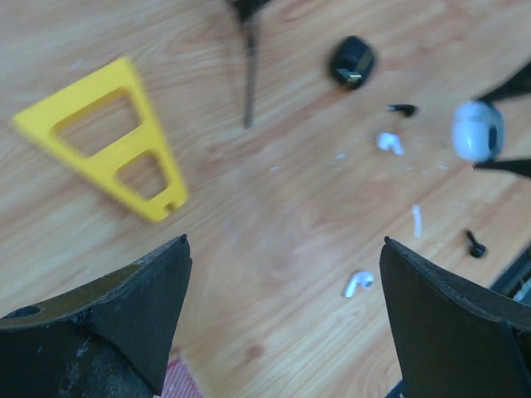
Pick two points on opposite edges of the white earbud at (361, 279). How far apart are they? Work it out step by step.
Physical size ≈ 2.8 cm
Edges: (345, 288), (372, 275)
Apparent size = sqrt((372 - 345)^2 + (288 - 275)^2) = 30 px
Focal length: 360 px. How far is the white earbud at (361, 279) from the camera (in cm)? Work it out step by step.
Depth = focal length * physical size / apparent size = 360 * 2.8 / 30 = 33.6 cm
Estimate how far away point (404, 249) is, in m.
0.130
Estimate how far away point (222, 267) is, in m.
0.307
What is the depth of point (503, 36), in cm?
45.7
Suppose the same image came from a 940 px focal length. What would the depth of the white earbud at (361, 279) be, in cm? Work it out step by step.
Depth = focal length * physical size / apparent size = 940 * 2.8 / 30 = 87.7 cm
